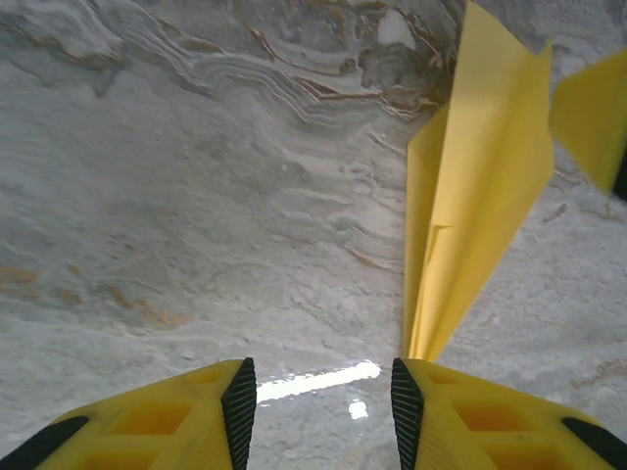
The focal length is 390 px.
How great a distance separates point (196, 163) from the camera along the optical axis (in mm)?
151

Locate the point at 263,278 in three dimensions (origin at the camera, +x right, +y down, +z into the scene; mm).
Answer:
(-24, 18, 164)

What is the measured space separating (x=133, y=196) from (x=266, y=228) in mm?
53

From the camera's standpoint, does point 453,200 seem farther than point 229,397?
Yes

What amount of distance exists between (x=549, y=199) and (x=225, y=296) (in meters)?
0.201

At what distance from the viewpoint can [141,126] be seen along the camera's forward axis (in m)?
0.143

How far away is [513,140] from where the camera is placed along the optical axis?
0.661 feet

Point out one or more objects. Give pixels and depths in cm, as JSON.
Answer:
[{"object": "plane", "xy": [480, 196], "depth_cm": 19.8}]

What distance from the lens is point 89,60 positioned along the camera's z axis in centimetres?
13.5

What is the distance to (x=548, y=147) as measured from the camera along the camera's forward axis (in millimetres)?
207

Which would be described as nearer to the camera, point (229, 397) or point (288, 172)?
point (229, 397)

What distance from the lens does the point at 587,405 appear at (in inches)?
10.11

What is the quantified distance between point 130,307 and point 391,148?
0.134 m

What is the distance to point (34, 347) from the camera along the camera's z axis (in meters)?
0.132

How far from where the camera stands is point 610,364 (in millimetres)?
266

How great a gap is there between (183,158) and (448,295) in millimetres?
141

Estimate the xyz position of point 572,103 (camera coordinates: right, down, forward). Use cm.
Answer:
(7.2, -3.7, 10.8)

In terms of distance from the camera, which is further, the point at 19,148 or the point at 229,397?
the point at 19,148
